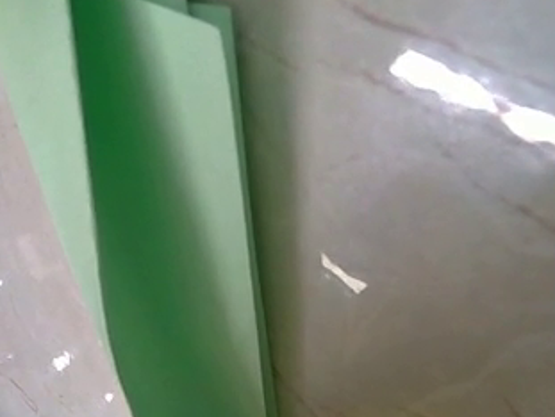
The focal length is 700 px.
Depth of the spot at column 252, row 45 from the viewer?

2.4 in.

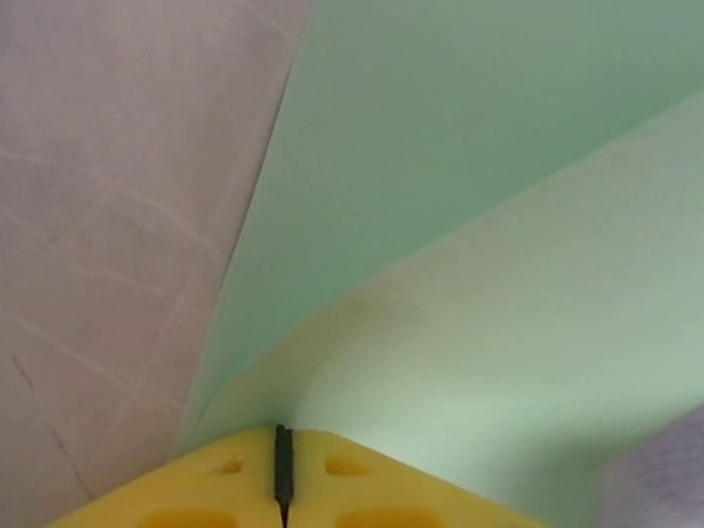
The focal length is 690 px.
Depth of the spot at column 671, row 462 from the viewer?

6.8 in.

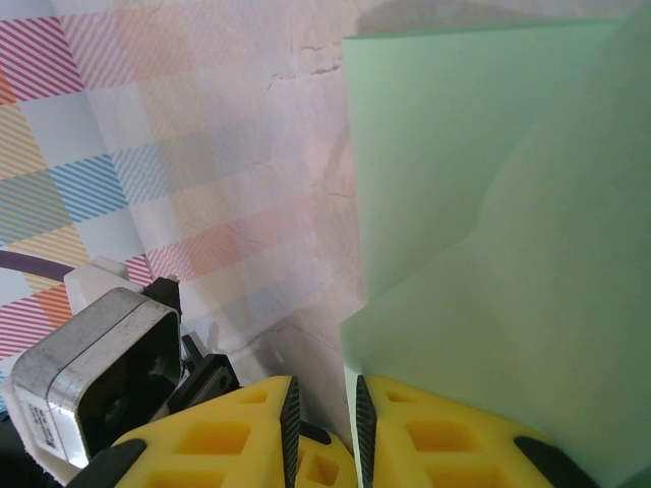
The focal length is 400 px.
Depth of the spot at column 275, row 23 from the viewer?

3.5 in.

